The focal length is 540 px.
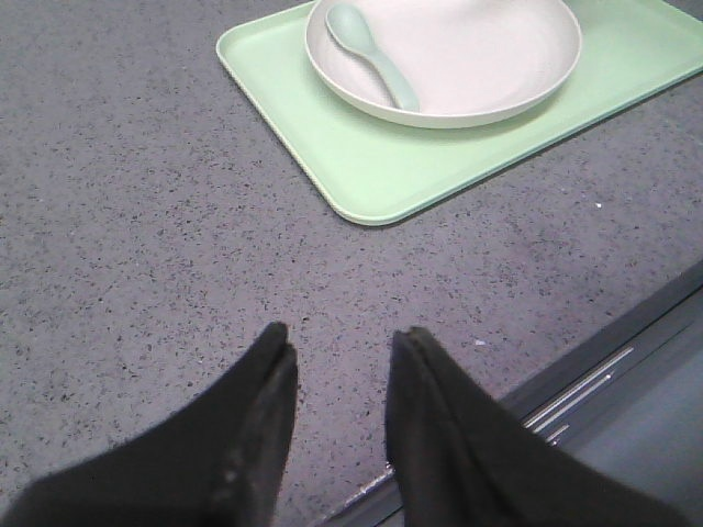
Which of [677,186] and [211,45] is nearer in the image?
[677,186]

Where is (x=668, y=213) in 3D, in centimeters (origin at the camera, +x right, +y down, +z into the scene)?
(20.7, -1.7, 35.7)

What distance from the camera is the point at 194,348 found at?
31.0cm

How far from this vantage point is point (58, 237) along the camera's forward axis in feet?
1.197

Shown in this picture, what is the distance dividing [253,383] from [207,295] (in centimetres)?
25.4

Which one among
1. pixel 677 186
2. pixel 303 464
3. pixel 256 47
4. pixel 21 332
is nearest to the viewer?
pixel 303 464

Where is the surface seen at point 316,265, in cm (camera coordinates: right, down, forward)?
(-2.3, 1.7, 34.3)

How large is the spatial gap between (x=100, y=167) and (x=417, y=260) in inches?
9.74

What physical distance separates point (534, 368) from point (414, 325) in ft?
0.225

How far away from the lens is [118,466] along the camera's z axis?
6.5 centimetres

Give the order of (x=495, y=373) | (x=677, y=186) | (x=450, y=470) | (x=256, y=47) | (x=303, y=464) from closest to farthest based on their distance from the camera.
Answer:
1. (x=450, y=470)
2. (x=303, y=464)
3. (x=495, y=373)
4. (x=677, y=186)
5. (x=256, y=47)

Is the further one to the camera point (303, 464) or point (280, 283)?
point (280, 283)

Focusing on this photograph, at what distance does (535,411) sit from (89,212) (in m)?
0.313

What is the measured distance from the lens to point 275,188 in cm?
38.4

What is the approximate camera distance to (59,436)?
28.2cm

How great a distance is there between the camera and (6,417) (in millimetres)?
289

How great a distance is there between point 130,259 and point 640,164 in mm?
356

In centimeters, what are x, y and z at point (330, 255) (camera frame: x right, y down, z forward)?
(-1.4, 1.0, 34.7)

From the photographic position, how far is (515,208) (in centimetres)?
36.5

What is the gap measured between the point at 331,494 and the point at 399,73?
1.008 feet

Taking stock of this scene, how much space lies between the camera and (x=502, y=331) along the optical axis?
30.9 cm

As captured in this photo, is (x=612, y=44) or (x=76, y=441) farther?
(x=612, y=44)

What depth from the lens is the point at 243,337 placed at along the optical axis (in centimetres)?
31.4
